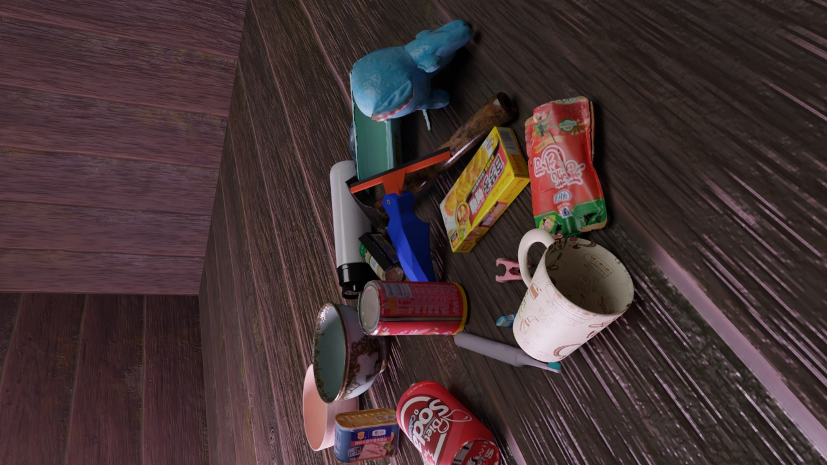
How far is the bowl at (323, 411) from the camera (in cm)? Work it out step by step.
Edges: (312, 365), (312, 449)
True size parallel to the image plane ≈ 15.1 cm
Apparent size = 449 − 365 = 84 px
Focal length ≈ 590 px
Distance = focal length × true size / apparent size = 590 × 15.1 / 84 = 106.1 cm
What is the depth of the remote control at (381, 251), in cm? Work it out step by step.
Edges: (366, 232), (398, 266)
True size parallel to the image plane ≈ 6.5 cm
Apparent size = √((398 − 366)² + (266 − 232)²) = 47 px
Distance = focal length × true size / apparent size = 590 × 6.5 / 47 = 81.6 cm
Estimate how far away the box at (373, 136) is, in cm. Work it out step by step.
Edges: (354, 94), (358, 179)
True size parallel to the image plane ≈ 13.1 cm
Apparent size = √((358 − 354)² + (179 − 94)²) = 85 px
Distance = focal length × true size / apparent size = 590 × 13.1 / 85 = 90.9 cm
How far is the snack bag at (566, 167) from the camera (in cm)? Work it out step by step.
Edges: (555, 100), (573, 236)
True size parallel to the image plane ≈ 13.1 cm
Apparent size = √((573 − 555)² + (236 − 100)²) = 137 px
Distance = focal length × true size / apparent size = 590 × 13.1 / 137 = 56.4 cm
